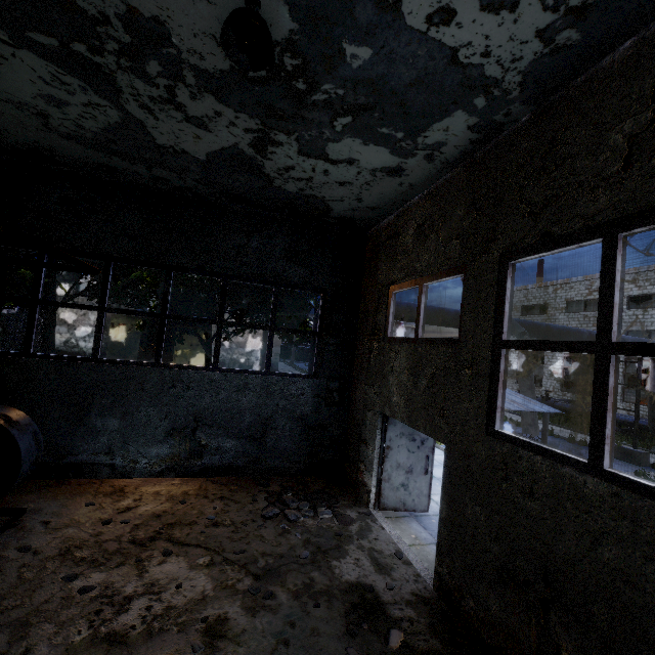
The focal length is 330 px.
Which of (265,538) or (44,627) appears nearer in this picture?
(44,627)

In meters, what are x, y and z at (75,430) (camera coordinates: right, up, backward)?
(-5.65, -2.30, -7.33)

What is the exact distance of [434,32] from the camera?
11.1 feet

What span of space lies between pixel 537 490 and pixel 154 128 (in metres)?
7.62

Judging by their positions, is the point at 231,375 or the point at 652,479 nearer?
the point at 231,375

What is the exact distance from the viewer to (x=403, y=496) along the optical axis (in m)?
7.44

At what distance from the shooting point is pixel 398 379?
6.80 metres

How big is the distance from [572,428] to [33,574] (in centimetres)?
2507

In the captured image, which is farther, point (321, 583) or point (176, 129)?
point (176, 129)

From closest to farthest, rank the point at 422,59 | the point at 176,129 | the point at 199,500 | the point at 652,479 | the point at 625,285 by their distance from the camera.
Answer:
1. the point at 422,59
2. the point at 176,129
3. the point at 199,500
4. the point at 652,479
5. the point at 625,285

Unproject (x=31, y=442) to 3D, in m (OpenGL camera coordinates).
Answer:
(-5.04, -1.96, -5.57)

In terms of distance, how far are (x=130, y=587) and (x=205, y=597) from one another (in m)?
1.04

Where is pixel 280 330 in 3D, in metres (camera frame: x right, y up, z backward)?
(-1.24, -0.07, -8.72)

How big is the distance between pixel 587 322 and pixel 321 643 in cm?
3070

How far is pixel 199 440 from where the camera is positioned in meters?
8.05

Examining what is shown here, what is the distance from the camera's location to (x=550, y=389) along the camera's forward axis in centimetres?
2850

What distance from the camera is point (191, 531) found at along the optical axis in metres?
5.86

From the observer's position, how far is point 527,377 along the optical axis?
33.5 ft

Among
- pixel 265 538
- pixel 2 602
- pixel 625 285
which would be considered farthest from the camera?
pixel 625 285

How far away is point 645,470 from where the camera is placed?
1315 cm

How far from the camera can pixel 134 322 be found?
27.3 m

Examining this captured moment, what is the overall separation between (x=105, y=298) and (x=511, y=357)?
34666 millimetres

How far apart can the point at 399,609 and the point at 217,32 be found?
7.64 meters
